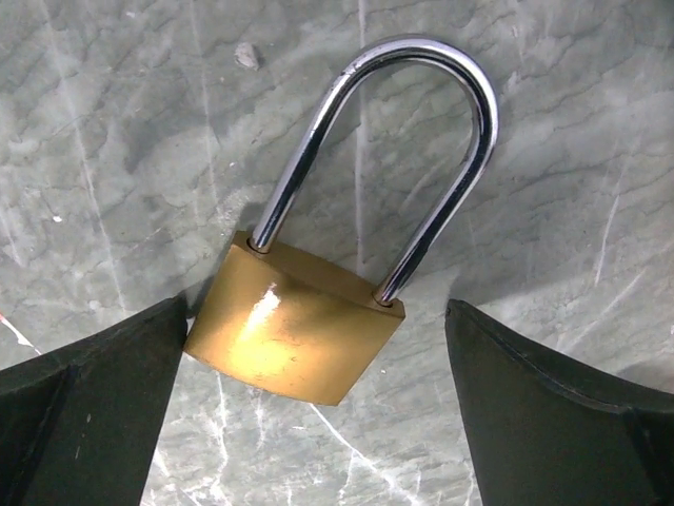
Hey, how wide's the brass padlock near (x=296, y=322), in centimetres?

4.9 centimetres.

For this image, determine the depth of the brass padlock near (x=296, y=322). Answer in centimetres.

13.6 centimetres.

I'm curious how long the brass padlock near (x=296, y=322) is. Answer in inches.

4.4 inches.

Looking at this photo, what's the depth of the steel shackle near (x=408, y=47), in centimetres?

11.0 centimetres.

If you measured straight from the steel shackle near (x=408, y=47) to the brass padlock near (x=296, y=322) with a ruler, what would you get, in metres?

0.080 metres.

